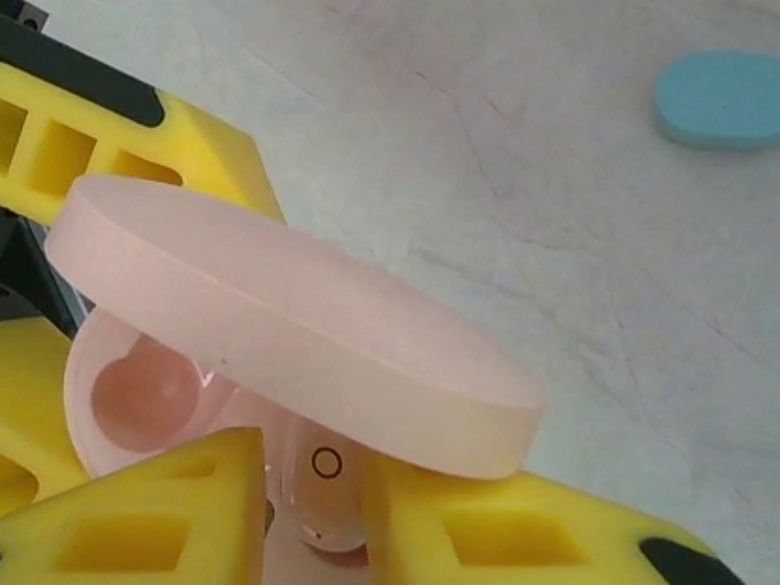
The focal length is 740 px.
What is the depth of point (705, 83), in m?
0.328
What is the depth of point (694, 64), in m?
0.331
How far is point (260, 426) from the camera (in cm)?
10.1
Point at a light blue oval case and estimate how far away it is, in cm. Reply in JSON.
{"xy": [720, 98], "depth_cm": 32.4}
